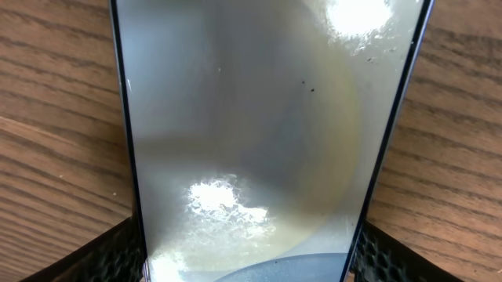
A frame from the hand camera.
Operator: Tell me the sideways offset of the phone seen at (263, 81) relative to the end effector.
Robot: Best guess: 0.4 cm to the right.
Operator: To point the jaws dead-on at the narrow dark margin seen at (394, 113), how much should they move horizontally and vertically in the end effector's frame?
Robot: The offset is 4.4 cm to the right and 4.6 cm up.
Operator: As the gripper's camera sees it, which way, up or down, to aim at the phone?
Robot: Needs to go up.
